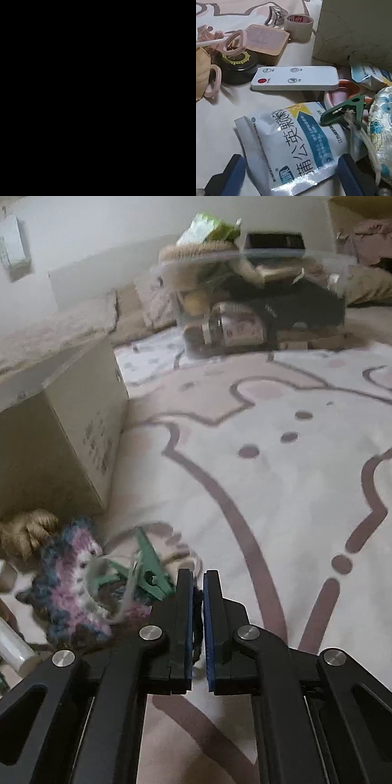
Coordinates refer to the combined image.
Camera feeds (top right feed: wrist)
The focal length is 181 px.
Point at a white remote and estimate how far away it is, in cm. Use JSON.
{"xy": [295, 82], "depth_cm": 16.5}
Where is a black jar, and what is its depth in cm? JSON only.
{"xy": [237, 66], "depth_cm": 17.0}
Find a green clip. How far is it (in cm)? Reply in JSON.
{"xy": [345, 110], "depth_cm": 13.0}
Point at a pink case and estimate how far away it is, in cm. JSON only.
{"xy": [267, 42], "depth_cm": 21.6}
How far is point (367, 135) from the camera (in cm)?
11.6
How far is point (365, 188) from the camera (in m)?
0.08
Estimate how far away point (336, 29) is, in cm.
19.0
